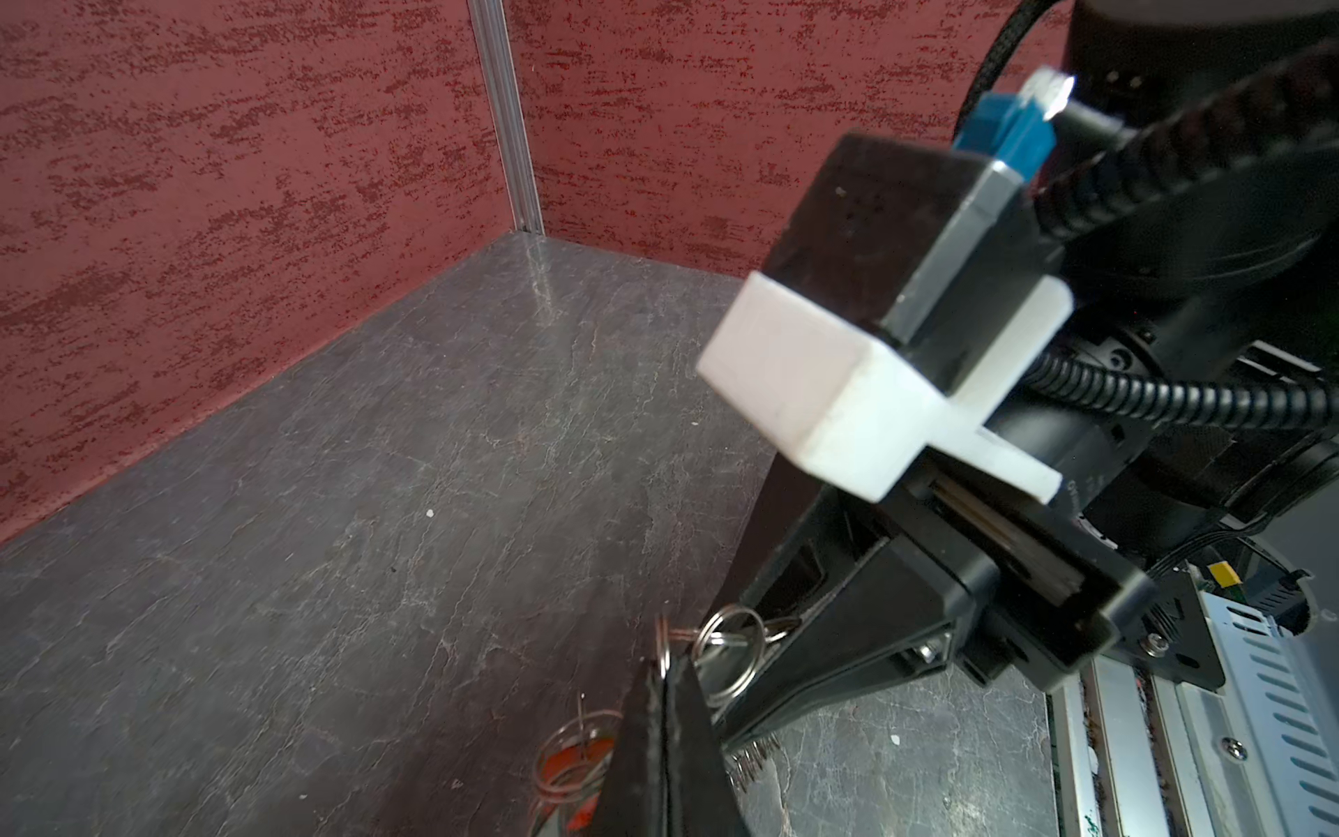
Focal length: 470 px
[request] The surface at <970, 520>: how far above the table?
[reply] 20 cm
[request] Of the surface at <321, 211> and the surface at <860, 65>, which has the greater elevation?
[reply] The surface at <860, 65>
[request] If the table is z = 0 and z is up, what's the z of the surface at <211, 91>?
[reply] 23 cm
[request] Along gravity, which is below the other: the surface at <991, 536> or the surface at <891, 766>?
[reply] The surface at <891, 766>
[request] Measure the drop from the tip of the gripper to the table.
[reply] 20 cm
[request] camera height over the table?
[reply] 30 cm
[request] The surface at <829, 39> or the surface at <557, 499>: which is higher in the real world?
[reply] The surface at <829, 39>
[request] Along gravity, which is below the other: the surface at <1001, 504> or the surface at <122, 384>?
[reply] The surface at <122, 384>
